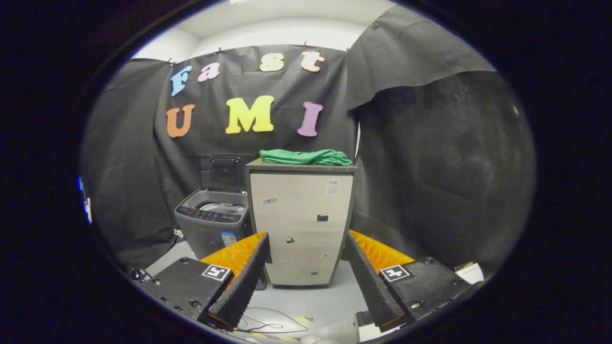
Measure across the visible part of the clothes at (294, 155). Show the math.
Real size: about 33.1 cm
Edge pixels: (259, 155), (347, 157)
Size in pixels = sqrt((347 - 259)^2 + (157 - 155)^2) = 88 px
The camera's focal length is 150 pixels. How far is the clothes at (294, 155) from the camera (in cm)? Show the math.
Distance = focal length * real size / size in pixels = 150 * 33.1 / 88 = 56.4 cm
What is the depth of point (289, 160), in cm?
53.8
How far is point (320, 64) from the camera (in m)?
0.94
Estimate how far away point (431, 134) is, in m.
0.43
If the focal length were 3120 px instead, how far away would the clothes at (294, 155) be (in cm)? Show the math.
Distance = focal length * real size / size in pixels = 3120 * 33.1 / 88 = 1173.5 cm
